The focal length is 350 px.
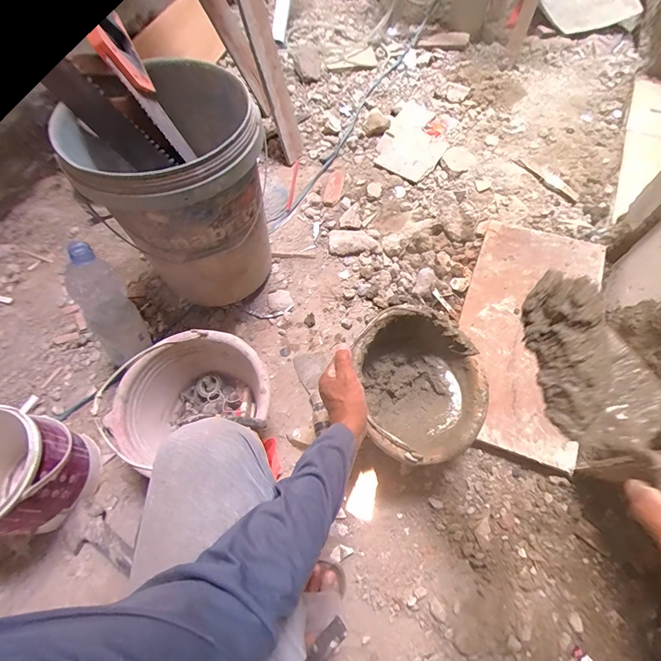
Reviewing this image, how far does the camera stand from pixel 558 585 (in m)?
0.583

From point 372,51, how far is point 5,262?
1357 mm

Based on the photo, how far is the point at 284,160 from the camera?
1.095 metres

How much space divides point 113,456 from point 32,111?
852 millimetres

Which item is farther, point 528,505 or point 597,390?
point 528,505

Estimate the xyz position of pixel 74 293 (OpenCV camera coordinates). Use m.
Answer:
(-0.424, -0.061, 0.582)

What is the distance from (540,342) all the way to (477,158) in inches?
35.15

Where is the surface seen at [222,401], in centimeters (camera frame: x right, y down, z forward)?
(-21.2, 14.0, 69.3)

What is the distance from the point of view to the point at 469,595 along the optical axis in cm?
59.1

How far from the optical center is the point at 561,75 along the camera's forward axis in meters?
1.258

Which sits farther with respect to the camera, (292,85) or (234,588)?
(292,85)

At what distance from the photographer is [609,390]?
321 mm

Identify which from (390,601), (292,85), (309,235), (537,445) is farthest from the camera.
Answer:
(292,85)

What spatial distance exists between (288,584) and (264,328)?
1.894 feet

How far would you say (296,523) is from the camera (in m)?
0.367

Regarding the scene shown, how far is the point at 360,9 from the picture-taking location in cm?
146.4

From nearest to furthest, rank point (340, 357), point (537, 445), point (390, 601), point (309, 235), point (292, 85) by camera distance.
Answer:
point (340, 357) < point (390, 601) < point (537, 445) < point (309, 235) < point (292, 85)

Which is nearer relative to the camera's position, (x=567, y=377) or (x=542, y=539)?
(x=567, y=377)

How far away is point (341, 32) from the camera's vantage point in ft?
4.515

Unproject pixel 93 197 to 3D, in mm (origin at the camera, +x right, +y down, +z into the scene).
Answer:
(-364, -204, 541)

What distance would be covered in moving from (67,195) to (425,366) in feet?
3.577

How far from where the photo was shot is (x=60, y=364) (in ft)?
2.594

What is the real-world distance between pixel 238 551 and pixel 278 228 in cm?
79.2
